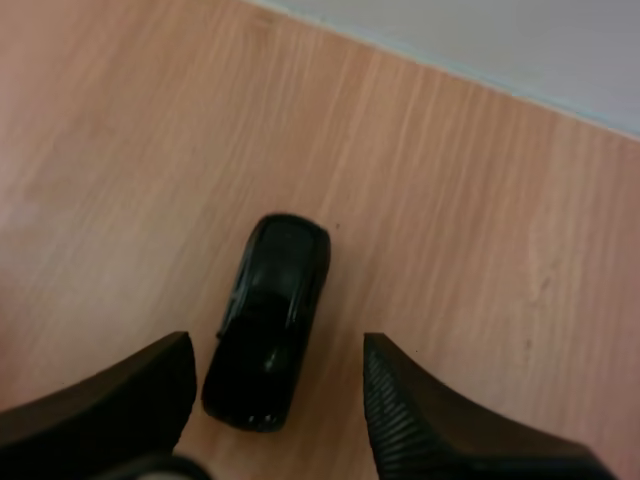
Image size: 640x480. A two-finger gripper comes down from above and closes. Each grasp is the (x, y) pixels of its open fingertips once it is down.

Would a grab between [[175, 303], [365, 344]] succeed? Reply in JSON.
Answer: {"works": true}

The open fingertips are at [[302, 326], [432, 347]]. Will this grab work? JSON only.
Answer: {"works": false, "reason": "finger_hits_object"}

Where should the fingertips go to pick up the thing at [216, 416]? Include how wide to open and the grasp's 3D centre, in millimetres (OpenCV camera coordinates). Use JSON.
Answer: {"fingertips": [[199, 300], [343, 339]], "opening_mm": 51, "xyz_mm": [-18, 26, 131]}

